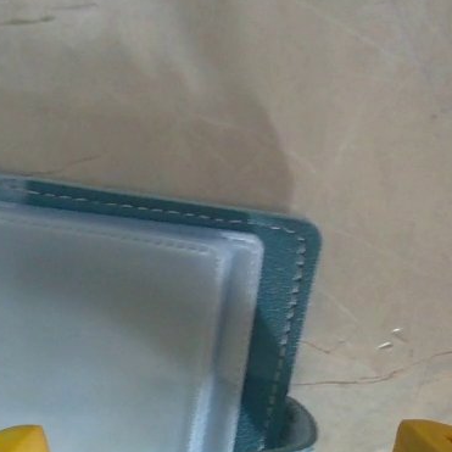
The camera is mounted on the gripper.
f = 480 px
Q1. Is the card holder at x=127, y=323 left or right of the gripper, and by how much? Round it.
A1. left 2cm

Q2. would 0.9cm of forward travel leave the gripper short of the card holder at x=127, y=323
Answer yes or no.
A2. yes

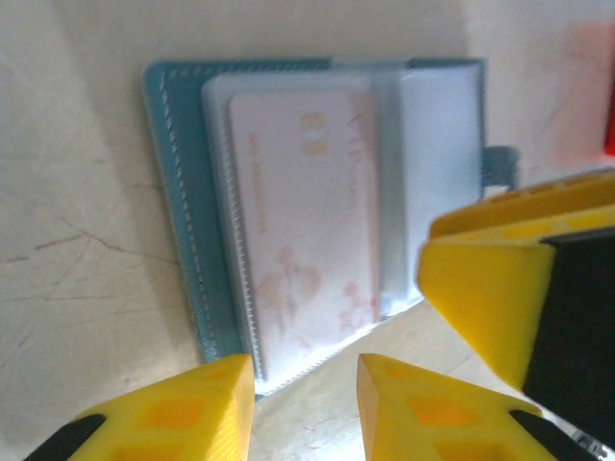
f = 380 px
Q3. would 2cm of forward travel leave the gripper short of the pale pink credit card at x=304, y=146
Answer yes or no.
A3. yes

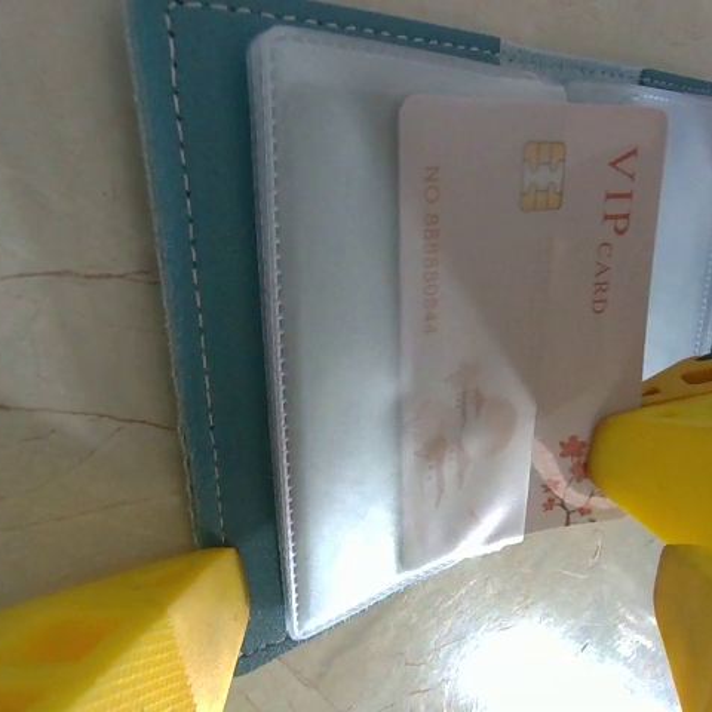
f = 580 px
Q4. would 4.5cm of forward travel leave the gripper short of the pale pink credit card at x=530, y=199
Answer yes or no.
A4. no

